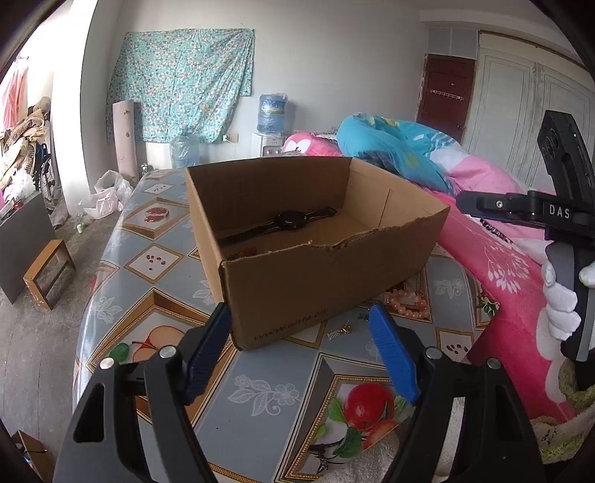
Please report the distance between the lens and the open cardboard box near (323, 275). Round it.
0.18 meters
does the fruit-patterned tablecloth near (260, 394) sit closer to the lens than the black wristwatch near (290, 219) does
yes
Work out how far the spot at pixel (274, 101) is from the camera's viewpoint. Round it.
1.65 meters
